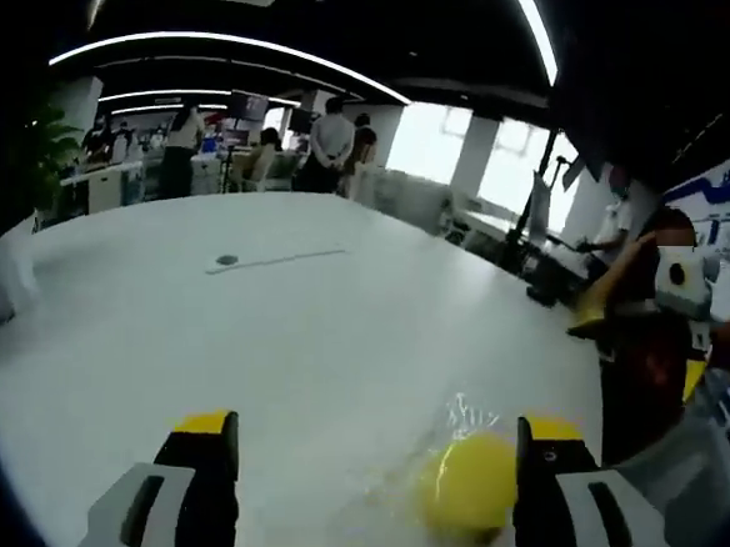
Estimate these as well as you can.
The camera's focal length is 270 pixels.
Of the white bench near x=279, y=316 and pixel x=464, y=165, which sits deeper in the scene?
Probably pixel x=464, y=165.
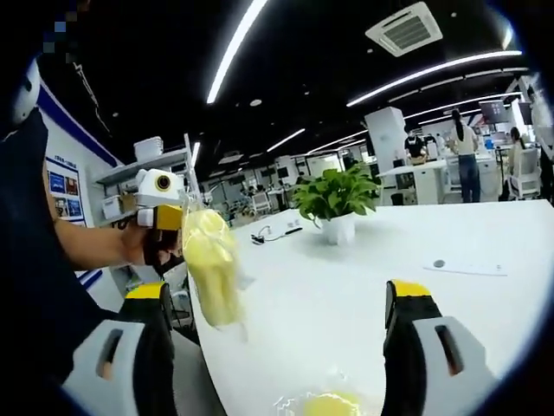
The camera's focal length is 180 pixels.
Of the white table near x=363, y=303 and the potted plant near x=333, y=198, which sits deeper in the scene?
Probably the potted plant.
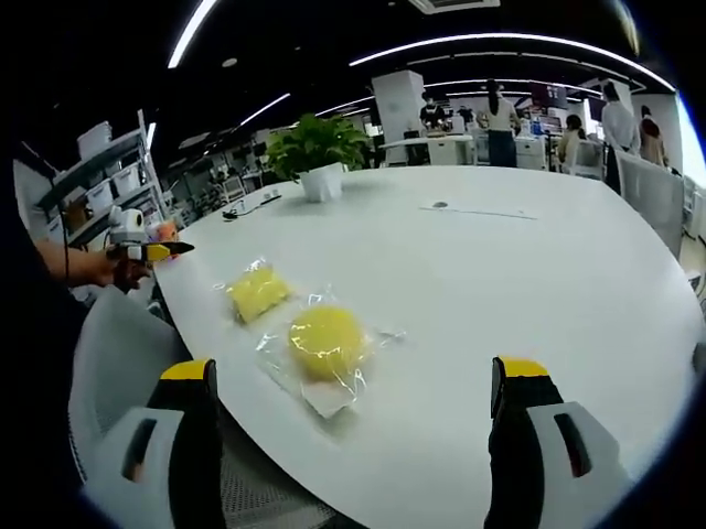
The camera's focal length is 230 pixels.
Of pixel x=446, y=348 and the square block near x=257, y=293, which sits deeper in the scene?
Probably the square block near x=257, y=293.
